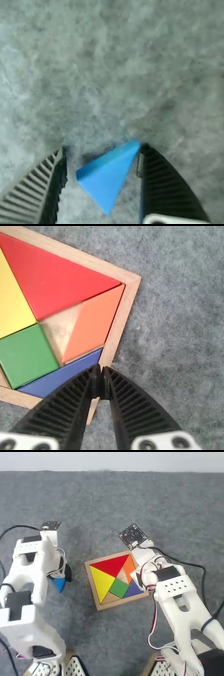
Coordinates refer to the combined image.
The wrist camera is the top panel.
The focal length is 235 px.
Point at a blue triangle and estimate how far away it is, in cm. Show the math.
Pixel: (107, 173)
Edges: (89, 162), (125, 179)
Span in the image = sqrt((125 - 89)^2 + (179 - 162)^2) = 40 px
True span ≈ 2.0 cm
Depth = focal length * true span / span in the image = 235 * 2.0 / 40 = 11.8 cm
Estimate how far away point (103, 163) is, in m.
0.114
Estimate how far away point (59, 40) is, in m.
0.093
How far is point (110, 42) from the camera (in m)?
0.095
